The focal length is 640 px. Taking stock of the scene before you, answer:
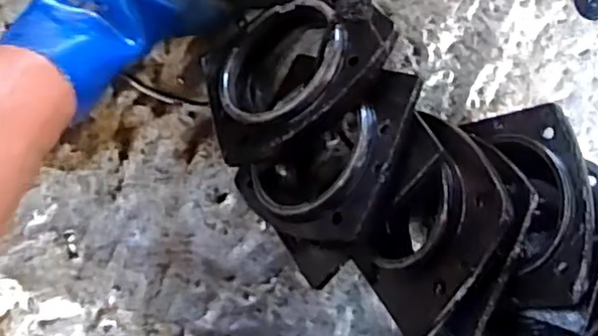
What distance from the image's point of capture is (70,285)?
59.8 cm

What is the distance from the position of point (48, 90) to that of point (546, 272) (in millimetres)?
366

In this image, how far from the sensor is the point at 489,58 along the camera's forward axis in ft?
1.910

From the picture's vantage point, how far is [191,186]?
0.608 metres

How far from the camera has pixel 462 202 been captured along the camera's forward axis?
476 millimetres

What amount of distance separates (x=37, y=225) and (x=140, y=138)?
111 millimetres

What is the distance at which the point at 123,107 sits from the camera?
0.600 meters

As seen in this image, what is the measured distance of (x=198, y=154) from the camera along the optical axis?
1.991 ft

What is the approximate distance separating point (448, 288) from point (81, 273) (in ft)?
1.050

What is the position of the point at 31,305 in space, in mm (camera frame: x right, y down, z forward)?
(-221, 112, 595)

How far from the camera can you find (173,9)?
0.495 metres

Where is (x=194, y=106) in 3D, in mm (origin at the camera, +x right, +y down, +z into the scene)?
(-92, -59, 602)

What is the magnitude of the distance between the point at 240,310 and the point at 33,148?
27.3 cm

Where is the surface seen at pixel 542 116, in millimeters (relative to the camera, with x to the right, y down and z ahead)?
(201, -42, 506)

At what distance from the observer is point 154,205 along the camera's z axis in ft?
1.988

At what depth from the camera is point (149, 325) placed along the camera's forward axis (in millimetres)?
603

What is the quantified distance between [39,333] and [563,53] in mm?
534
